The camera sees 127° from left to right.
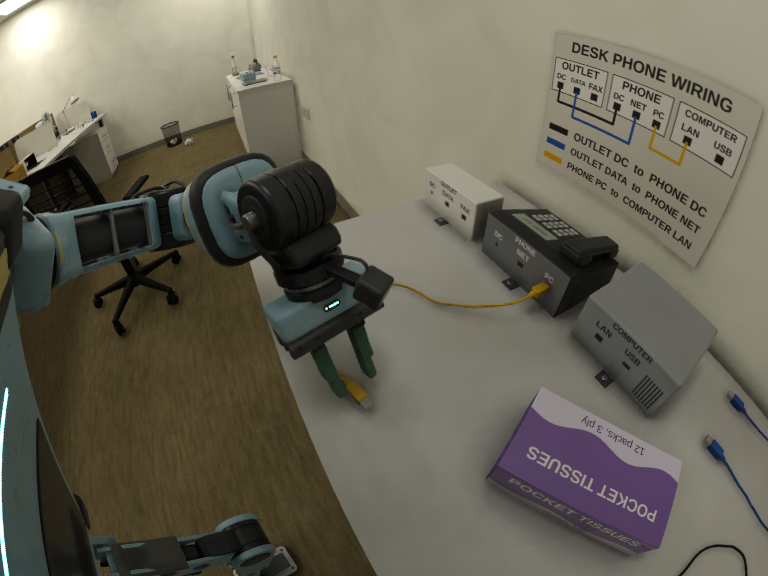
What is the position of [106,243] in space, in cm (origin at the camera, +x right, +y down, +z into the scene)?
(-34.4, -5.5, 33.2)

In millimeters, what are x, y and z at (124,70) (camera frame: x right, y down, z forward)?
(-3253, -2726, 2874)

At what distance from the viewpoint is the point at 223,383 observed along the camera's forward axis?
125.8 cm

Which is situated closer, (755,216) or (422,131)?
(755,216)

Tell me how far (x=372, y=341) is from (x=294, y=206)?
0.26 metres

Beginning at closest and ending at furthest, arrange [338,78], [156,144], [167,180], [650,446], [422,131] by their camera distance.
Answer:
[650,446]
[422,131]
[338,78]
[167,180]
[156,144]

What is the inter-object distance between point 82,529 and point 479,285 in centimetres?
66.5

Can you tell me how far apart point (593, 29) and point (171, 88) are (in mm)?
4780

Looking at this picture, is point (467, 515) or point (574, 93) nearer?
point (467, 515)

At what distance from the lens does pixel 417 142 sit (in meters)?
1.14

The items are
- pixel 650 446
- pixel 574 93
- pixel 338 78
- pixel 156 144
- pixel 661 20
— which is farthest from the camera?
pixel 156 144

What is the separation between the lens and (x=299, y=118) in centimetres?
253.9

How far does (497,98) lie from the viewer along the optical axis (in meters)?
0.73

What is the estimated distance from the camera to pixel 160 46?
2939 millimetres

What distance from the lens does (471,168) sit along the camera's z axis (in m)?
0.93

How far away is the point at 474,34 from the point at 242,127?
2.55 metres

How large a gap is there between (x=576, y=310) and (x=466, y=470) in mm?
323

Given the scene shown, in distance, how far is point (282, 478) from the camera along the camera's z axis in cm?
99.3

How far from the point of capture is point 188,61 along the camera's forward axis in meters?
3.26

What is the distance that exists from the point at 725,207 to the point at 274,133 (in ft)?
9.41

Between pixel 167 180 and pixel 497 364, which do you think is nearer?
pixel 497 364

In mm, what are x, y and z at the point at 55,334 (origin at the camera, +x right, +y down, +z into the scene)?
(-1978, 280, 1410)

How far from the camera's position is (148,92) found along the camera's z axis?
323.5 cm
